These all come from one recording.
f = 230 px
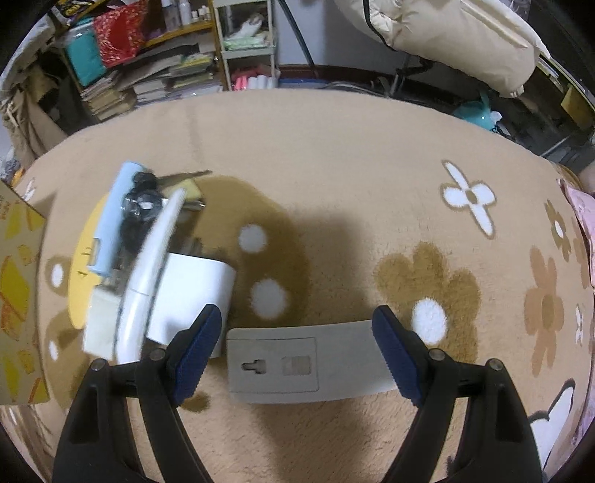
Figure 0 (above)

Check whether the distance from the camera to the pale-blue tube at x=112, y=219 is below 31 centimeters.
yes
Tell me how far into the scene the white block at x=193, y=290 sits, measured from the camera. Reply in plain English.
The white block at x=193, y=290 sits 12.9 centimeters from the camera.
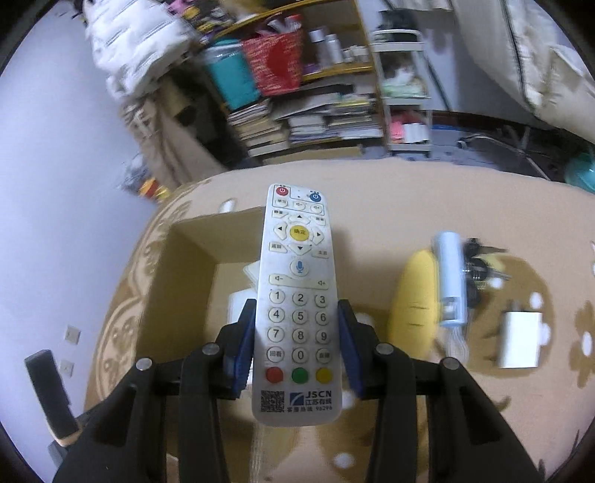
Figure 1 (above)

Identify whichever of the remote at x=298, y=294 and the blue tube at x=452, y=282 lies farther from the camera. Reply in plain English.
Of the pair the remote at x=298, y=294 and the blue tube at x=452, y=282, the one farther out is the blue tube.
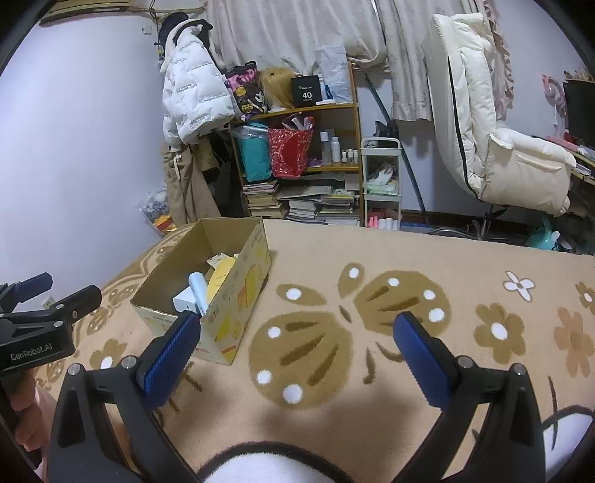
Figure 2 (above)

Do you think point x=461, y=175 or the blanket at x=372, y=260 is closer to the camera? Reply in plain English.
Of point x=461, y=175 and the blanket at x=372, y=260, the lower depth value goes to the blanket at x=372, y=260.
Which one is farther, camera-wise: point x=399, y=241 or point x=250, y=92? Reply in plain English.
For point x=399, y=241 versus point x=250, y=92, the deeper object is point x=250, y=92.
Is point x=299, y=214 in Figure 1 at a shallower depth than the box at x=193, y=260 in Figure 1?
yes
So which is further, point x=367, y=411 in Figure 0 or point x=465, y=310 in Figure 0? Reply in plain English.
Comparing point x=465, y=310 in Figure 0 and point x=367, y=411 in Figure 0, the more distant object is point x=465, y=310 in Figure 0.
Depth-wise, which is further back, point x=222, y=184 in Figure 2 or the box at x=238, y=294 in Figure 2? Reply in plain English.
Checking point x=222, y=184 in Figure 2 against the box at x=238, y=294 in Figure 2, the farther from the camera turns out to be point x=222, y=184 in Figure 2.
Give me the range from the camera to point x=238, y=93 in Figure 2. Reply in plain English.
The distance from the camera to point x=238, y=93 in Figure 2 is 95.0 centimeters.
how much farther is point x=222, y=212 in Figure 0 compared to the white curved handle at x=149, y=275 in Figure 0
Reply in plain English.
The extra depth of point x=222, y=212 in Figure 0 over the white curved handle at x=149, y=275 in Figure 0 is 4.9 centimeters.
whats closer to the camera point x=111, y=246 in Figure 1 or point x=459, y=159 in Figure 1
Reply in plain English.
Weighing point x=111, y=246 in Figure 1 against point x=459, y=159 in Figure 1 for camera distance, the nearer is point x=459, y=159 in Figure 1.
